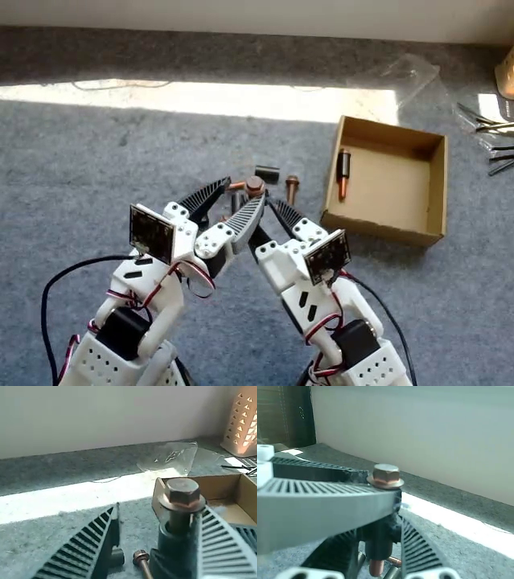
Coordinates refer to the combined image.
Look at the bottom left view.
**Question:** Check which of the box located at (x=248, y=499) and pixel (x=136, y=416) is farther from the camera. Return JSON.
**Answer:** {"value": "pixel (x=136, y=416)"}

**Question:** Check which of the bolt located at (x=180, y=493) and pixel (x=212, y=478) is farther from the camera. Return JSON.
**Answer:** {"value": "pixel (x=212, y=478)"}

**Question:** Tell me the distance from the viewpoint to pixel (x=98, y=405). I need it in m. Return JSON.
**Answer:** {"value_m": 0.484}

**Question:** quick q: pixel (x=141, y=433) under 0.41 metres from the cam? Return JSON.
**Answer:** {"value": false}

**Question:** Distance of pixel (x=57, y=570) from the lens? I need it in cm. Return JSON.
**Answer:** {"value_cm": 8.7}

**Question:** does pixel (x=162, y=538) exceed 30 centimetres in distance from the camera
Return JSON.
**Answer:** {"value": false}

